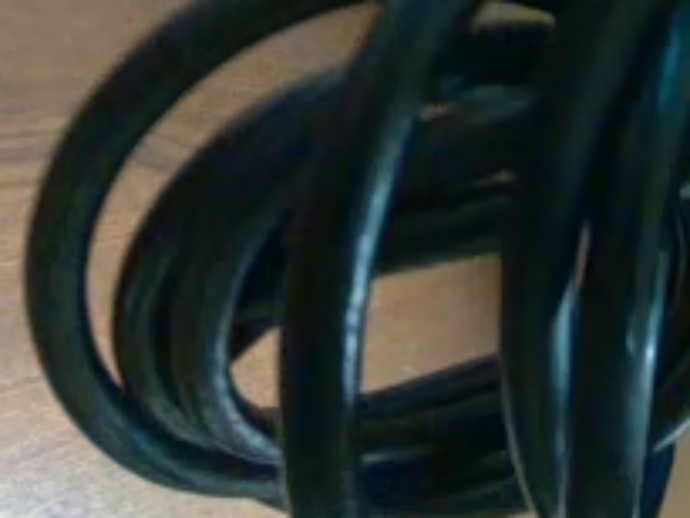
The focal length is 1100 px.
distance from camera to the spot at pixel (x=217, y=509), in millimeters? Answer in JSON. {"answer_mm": 509}
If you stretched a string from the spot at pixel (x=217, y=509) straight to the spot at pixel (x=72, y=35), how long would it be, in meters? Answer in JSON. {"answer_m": 0.220}
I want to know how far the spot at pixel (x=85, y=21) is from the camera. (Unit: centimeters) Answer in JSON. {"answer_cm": 48.8}
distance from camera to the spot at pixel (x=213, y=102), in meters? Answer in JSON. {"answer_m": 0.559}
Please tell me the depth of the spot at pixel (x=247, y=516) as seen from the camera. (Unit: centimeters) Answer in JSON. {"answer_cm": 52.8}
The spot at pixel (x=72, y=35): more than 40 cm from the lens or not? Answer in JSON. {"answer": true}
